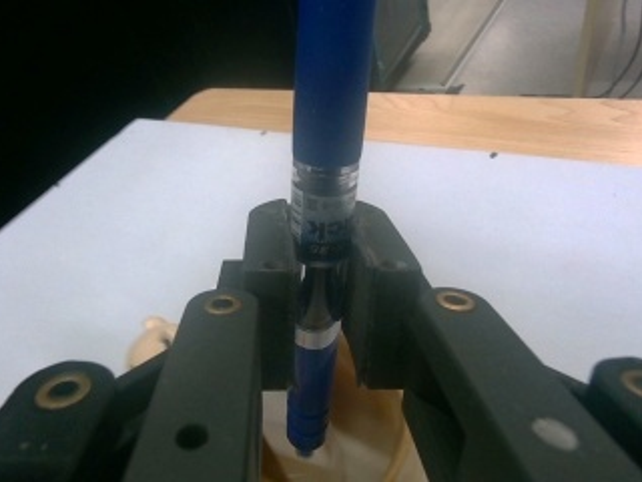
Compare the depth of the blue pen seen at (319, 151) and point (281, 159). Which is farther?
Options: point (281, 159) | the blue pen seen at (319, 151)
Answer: point (281, 159)
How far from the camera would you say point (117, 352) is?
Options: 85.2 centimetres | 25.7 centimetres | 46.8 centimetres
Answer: 25.7 centimetres
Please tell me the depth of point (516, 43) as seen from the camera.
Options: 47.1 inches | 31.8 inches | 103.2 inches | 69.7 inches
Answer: 69.7 inches
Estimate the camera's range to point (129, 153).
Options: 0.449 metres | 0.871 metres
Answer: 0.449 metres
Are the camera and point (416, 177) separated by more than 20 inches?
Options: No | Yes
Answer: No
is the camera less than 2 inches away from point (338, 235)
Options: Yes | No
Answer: No
